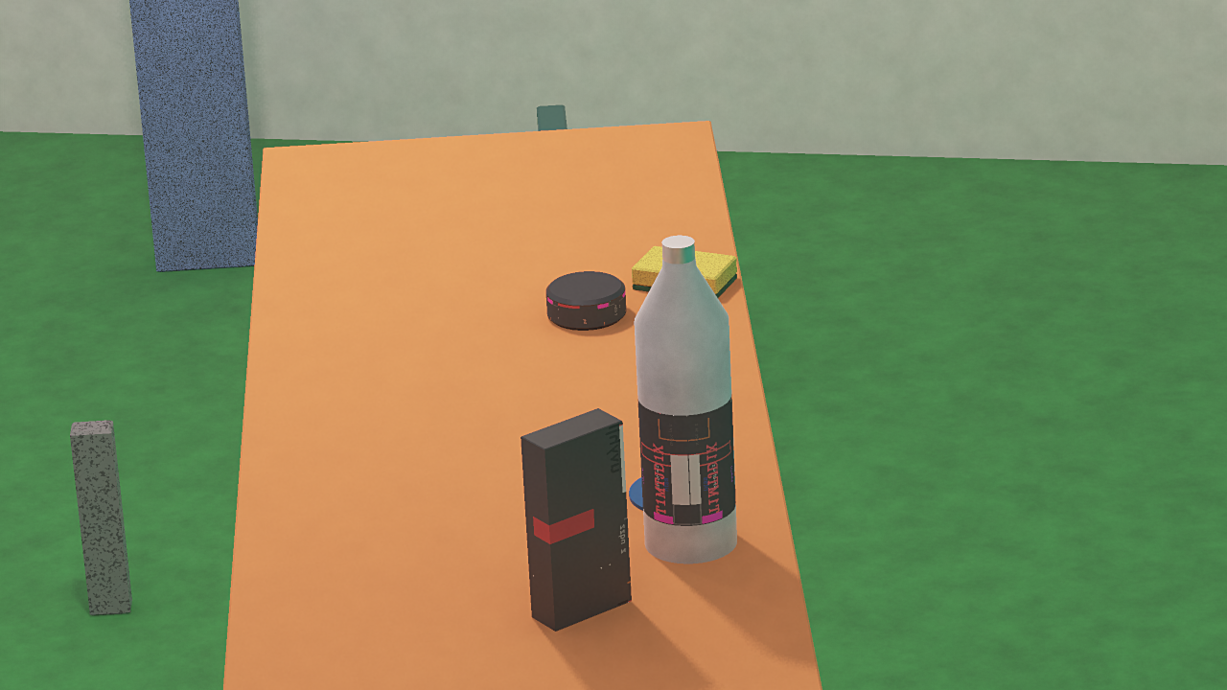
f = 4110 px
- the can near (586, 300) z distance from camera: 4.35 meters
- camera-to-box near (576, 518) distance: 3.73 meters
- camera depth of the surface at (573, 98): 7.31 meters
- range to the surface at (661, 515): 3.86 meters
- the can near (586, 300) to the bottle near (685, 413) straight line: 0.56 meters
